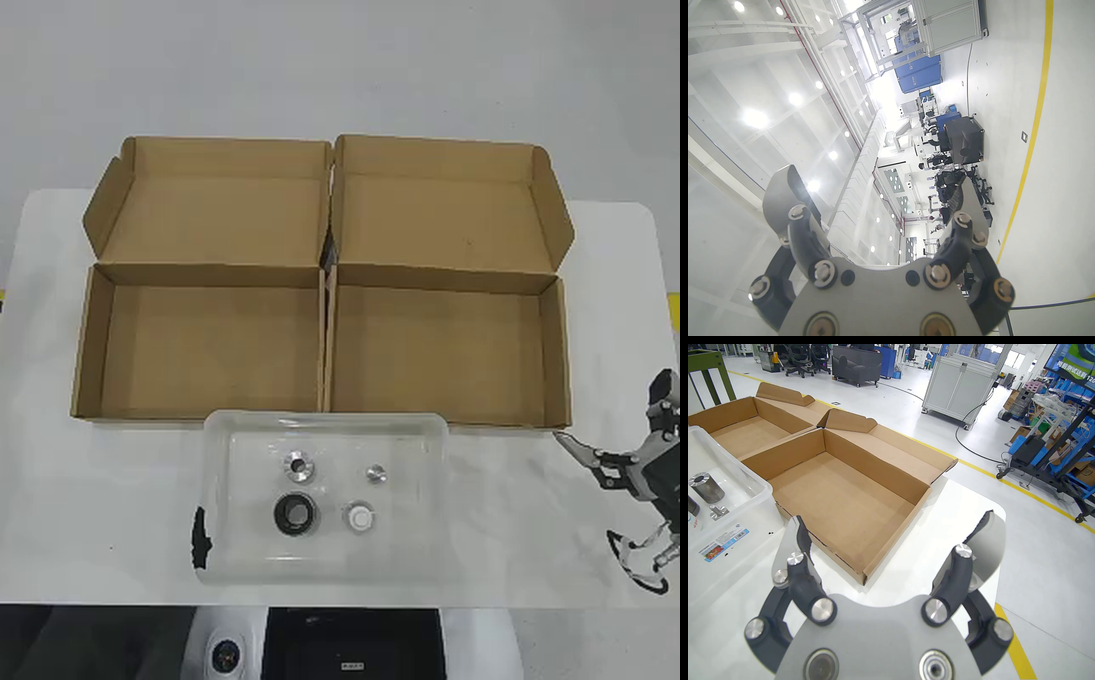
### what is distance of the hall floor at x=1037, y=541 to the camera
Roughly is fine. Tell me briefly.
Estimated at 1.2 m.

### How far into the scene is the point at x=981, y=442, counting from the camera? Roughly is fine. Tell me briefly.
Roughly 2.3 m from the viewpoint.

### If you measured straight from the hall floor at x=1037, y=541 to the point at x=994, y=458 with a ruler, what would you get? Roughly is fine. Answer in a sentence.
That's roughly 1.2 m.

### how far behind the point at x=845, y=468, depth-wise, is the point at x=960, y=363? Roughly is fine. Tell me briefly.
Roughly 1.7 m farther from the camera.

### Compare the point at x=983, y=445 with the point at x=867, y=368: which one is closer to the camera? Tell me briefly.
The point at x=983, y=445, by the look of it.

